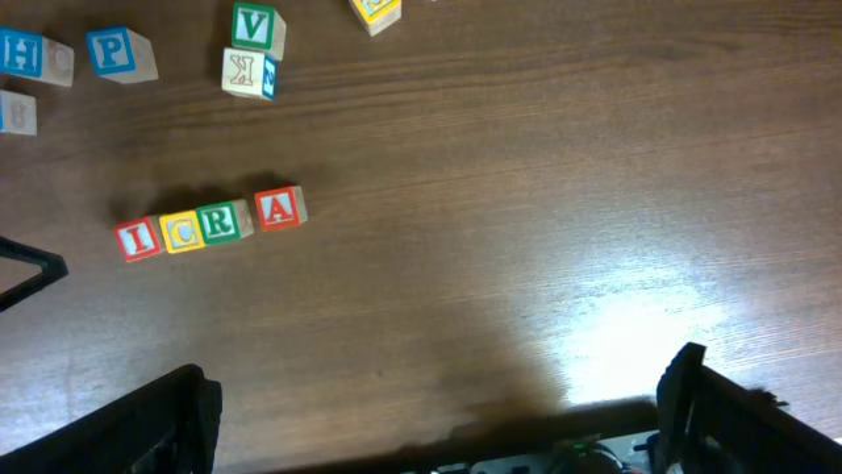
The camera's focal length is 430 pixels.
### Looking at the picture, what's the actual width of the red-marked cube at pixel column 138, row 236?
3.2 centimeters.

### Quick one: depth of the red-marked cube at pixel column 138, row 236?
33.2 centimeters.

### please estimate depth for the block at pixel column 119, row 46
31.0 centimeters.

